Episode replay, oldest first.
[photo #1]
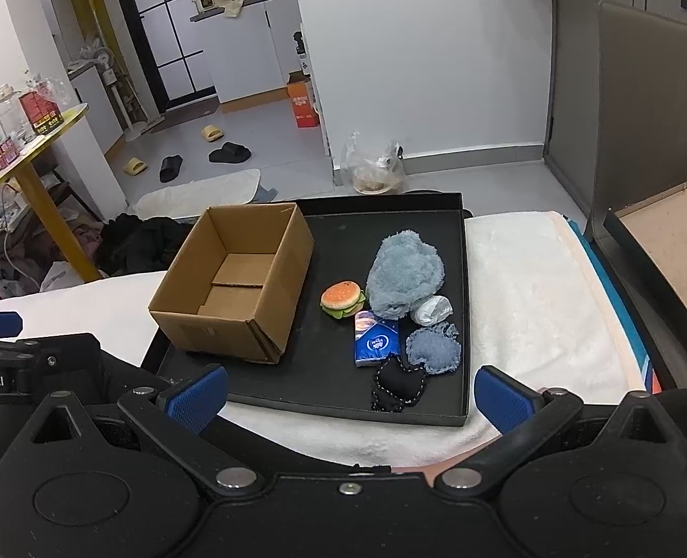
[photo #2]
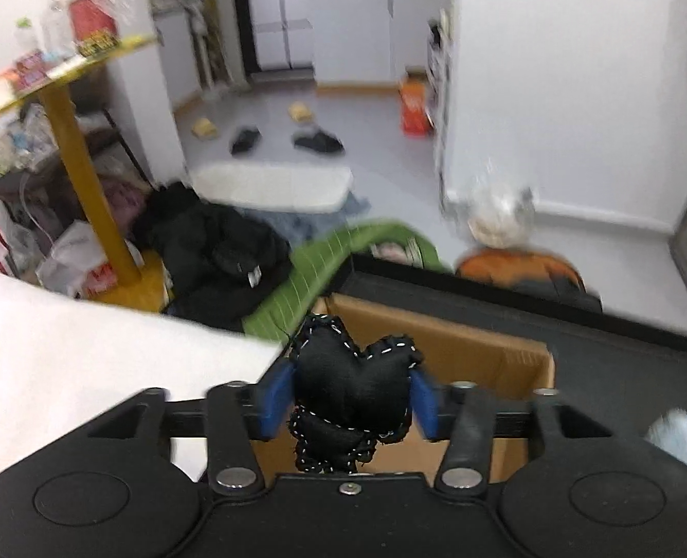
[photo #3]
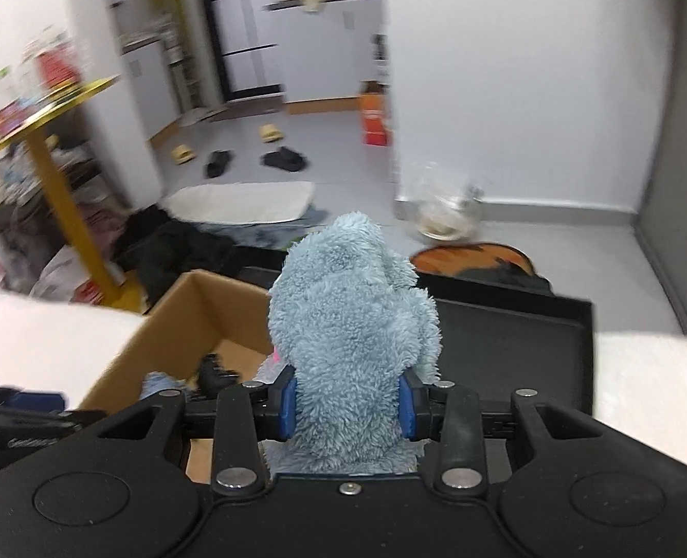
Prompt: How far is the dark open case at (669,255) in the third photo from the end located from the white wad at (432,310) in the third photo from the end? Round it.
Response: The 3D distance between the dark open case at (669,255) in the third photo from the end and the white wad at (432,310) in the third photo from the end comes to 37 centimeters.

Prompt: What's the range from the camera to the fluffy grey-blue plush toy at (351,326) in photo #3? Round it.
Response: The depth of the fluffy grey-blue plush toy at (351,326) in photo #3 is 12 centimeters.

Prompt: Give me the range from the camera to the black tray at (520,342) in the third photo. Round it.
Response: From where the picture was taken, the black tray at (520,342) in the third photo is about 32 centimeters away.

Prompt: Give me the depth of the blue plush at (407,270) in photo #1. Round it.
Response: The distance from the camera to the blue plush at (407,270) in photo #1 is 43 centimeters.

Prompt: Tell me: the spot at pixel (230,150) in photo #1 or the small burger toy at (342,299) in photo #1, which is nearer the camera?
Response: Of the spot at pixel (230,150) in photo #1 and the small burger toy at (342,299) in photo #1, the camera is closer to the small burger toy at (342,299) in photo #1.

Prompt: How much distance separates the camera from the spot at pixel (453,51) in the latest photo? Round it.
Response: The distance from the camera to the spot at pixel (453,51) in the latest photo is 89 centimeters.

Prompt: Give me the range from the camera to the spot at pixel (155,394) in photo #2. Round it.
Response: The z-distance from the camera to the spot at pixel (155,394) in photo #2 is 9 centimeters.

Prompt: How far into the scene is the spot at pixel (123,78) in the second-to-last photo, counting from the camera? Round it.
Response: The depth of the spot at pixel (123,78) in the second-to-last photo is 104 centimeters.

